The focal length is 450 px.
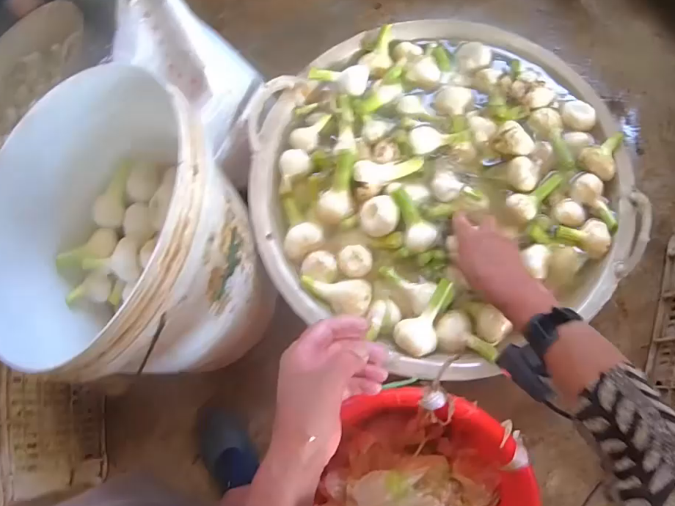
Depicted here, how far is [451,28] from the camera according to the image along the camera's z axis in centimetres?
61.7

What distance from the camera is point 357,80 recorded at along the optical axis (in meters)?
0.613

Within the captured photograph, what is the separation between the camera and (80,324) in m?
0.573

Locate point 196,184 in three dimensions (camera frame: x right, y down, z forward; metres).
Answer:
(-0.125, -0.060, 0.378)

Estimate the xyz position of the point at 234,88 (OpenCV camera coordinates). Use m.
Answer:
(-0.149, -0.223, 0.579)

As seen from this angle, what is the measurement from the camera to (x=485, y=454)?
490mm

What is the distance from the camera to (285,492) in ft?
1.008

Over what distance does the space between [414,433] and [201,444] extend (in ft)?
1.114

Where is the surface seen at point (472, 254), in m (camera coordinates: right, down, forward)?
(0.157, 0.001, 0.510)

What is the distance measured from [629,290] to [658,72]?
0.529m

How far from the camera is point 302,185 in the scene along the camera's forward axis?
0.604 metres

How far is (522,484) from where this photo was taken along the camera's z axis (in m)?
0.401

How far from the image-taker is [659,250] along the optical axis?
658mm

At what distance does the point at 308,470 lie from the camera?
0.318 meters
